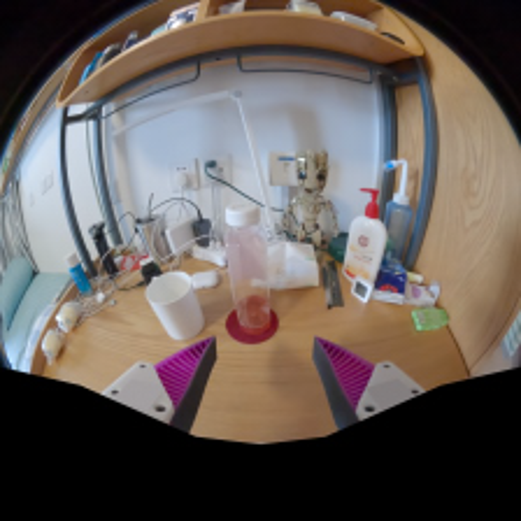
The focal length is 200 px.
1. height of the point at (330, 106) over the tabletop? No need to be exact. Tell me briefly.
Its height is 37 centimeters.
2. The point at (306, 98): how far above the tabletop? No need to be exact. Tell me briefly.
It's 38 centimeters up.
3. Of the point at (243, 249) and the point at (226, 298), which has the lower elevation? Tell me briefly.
The point at (226, 298) is lower.
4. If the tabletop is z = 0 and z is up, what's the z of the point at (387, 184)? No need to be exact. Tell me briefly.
Its height is 17 centimeters.
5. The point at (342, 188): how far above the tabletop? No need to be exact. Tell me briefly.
Its height is 14 centimeters.
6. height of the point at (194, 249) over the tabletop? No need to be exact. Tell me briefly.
Its height is 2 centimeters.
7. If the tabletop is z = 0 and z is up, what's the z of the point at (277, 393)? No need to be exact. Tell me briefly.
It's 0 centimeters up.
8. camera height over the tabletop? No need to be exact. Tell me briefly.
The camera is at 27 centimeters.
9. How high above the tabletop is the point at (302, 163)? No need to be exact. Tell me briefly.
Its height is 22 centimeters.
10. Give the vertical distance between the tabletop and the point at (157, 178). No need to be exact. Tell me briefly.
Its height is 20 centimeters.
